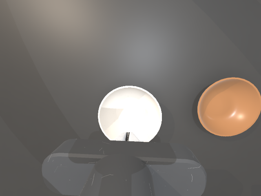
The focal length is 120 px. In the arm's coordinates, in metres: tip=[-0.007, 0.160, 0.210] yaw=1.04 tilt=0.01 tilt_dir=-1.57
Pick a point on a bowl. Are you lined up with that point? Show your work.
Bowl: pixel (130, 113)
Going straight down, the gripper lands at: (131, 111)
Error right in the image ~ -0.004 m
Error up in the image ~ -0.006 m
Image right, in the arm's axes = (cos(yaw), sin(yaw)) = (cos(1.04), sin(1.04)) = (0.506, 0.862)
Image up, in the arm's axes = (-sin(yaw), cos(yaw)) = (-0.862, 0.506)
Move = error right * image right + error up * image up = -0.004 * (0.506, 0.862) + (-0.006) * (-0.862, 0.506) = (0.003, -0.006) m
Target = tip + move = (-0.007, 0.160) + (0.003, -0.006) = (-0.004, 0.154) m
Distance to move = sqrt(0.003**2 + (-0.006)**2) = 0.007 m
Lined up (within 0.02 m)? 0.007 < 0.02, so yes
